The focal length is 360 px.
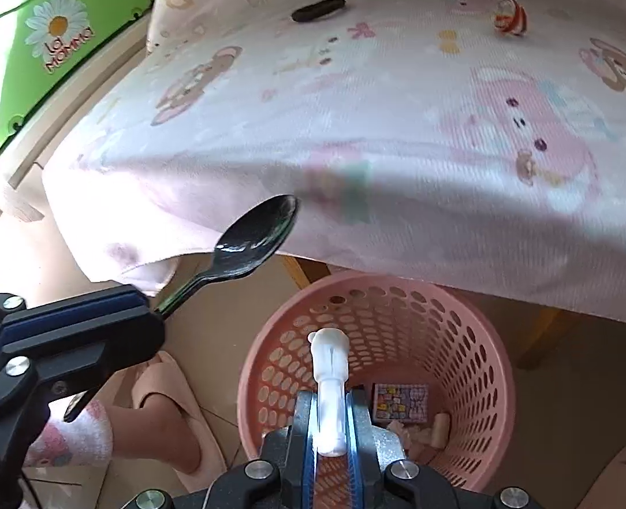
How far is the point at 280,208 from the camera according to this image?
0.417 ft

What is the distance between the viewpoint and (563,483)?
317 mm

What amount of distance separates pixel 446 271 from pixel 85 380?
0.124 metres

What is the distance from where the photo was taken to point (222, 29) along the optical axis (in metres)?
0.284

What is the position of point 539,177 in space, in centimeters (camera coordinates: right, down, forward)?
(7.3, -2.8, 9.8)

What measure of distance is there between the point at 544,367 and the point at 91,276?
1.947 ft

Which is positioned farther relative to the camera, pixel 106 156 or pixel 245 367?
pixel 245 367

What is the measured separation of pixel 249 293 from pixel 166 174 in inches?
19.01

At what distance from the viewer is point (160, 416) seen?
0.441 metres

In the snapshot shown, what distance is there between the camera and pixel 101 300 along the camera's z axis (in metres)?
0.100

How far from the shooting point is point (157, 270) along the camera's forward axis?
351 mm

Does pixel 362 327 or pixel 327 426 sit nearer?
pixel 327 426

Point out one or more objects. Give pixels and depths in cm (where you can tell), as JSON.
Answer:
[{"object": "green box", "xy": [14, 47]}, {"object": "pink perforated waste basket", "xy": [481, 359], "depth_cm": 29.3}, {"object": "small lilac printed packet", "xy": [402, 402], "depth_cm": 43.2}]

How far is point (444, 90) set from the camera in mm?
135

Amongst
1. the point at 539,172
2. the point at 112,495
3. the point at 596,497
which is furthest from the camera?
the point at 112,495

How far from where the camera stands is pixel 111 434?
1.069ft

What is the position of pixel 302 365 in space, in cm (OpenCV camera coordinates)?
(-1.3, 12.5, 38.7)

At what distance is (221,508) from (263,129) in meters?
0.141
